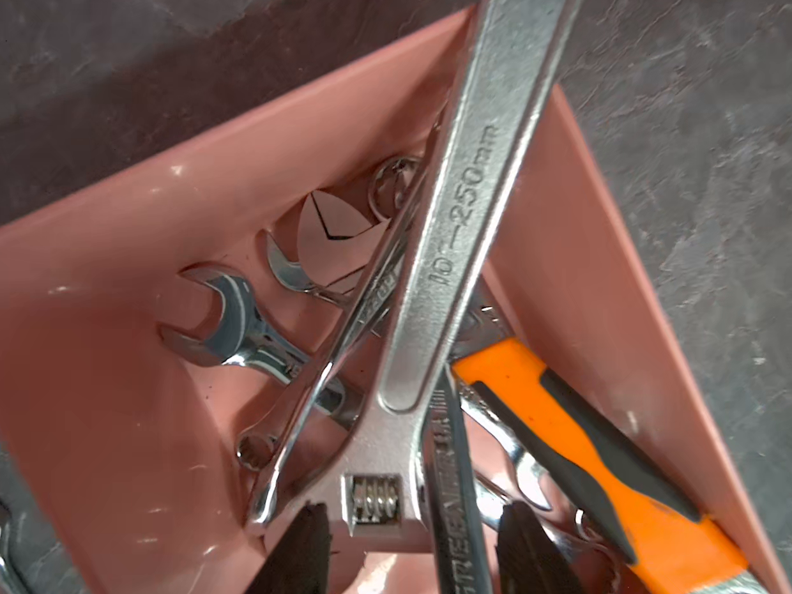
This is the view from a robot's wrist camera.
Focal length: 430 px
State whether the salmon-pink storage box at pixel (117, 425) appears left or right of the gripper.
Left.

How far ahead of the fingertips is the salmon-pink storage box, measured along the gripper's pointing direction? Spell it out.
Three centimetres.

